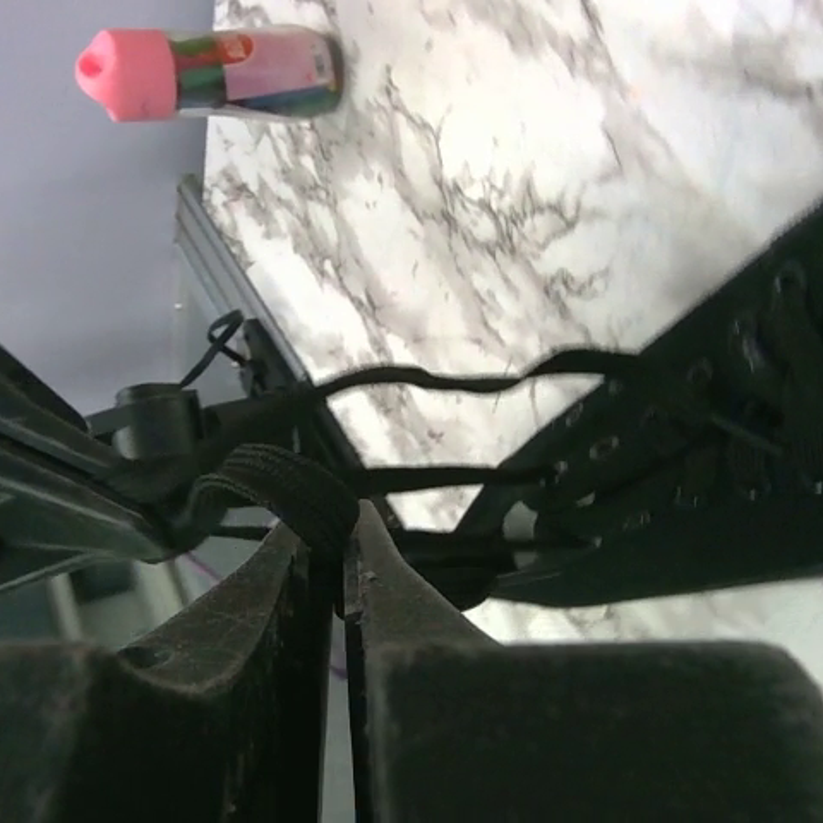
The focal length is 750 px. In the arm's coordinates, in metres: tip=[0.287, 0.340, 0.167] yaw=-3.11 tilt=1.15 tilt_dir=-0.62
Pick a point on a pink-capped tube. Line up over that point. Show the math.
Pink-capped tube: pixel (216, 72)
Where the gripper would land: (667, 432)
Gap right in the image ≈ -0.264 m
Gap up in the image ≈ 0.120 m
Image right, in the arm's axes = (cos(yaw), sin(yaw)) = (cos(-3.11), sin(-3.11)) = (-1.000, -0.032)
Image up, in the arm's axes = (-sin(yaw), cos(yaw)) = (0.032, -1.000)
Move = gap right · image right + gap up · image up = -0.264 · (-1.000, -0.032) + 0.120 · (0.032, -1.000) = (0.268, -0.112) m
Target = tip + move = (0.287, 0.340) + (0.268, -0.112) = (0.555, 0.228) m
Distance to move = √(0.268² + (-0.112)²) = 0.290 m
Lined up to begin with (within 0.02 m)? 0.290 ≥ 0.02, so no
